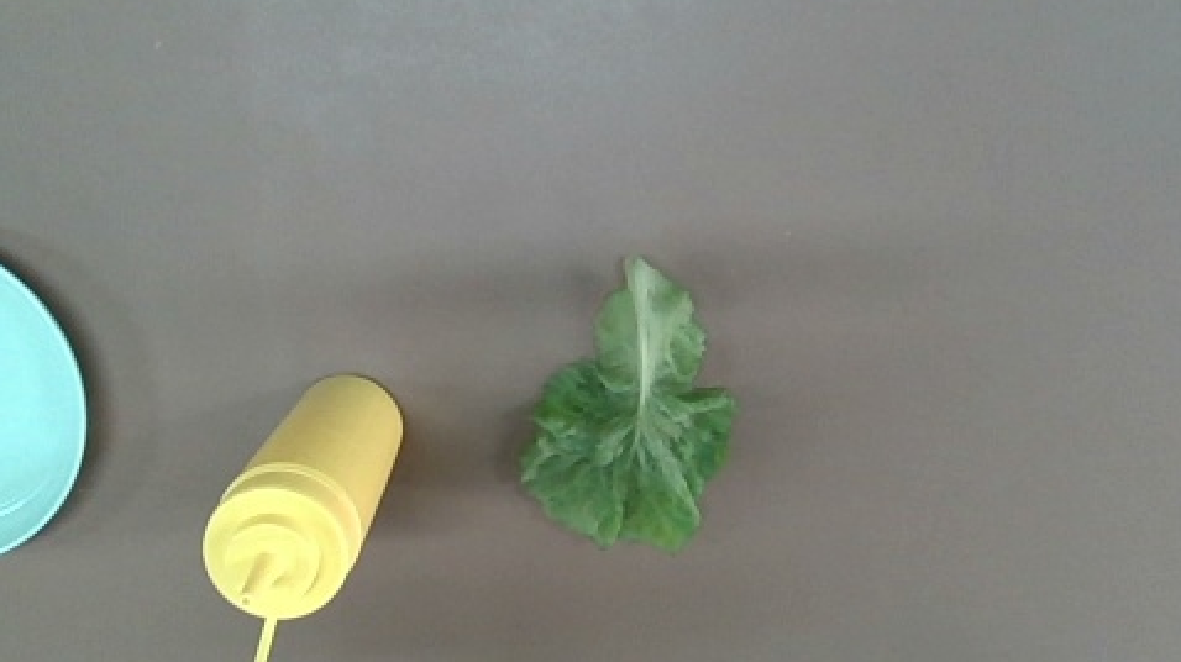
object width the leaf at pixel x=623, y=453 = 10.9 cm.
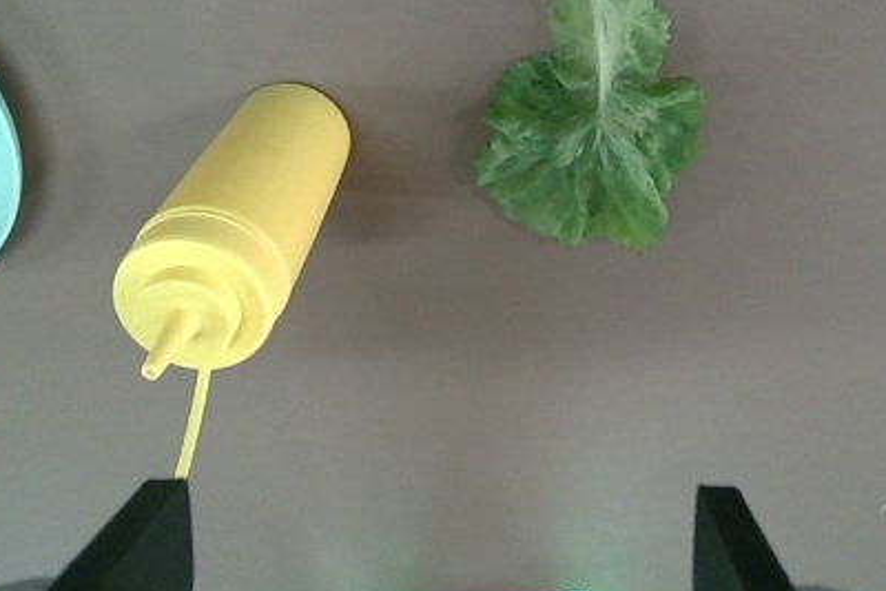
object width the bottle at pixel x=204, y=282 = 6.0 cm.
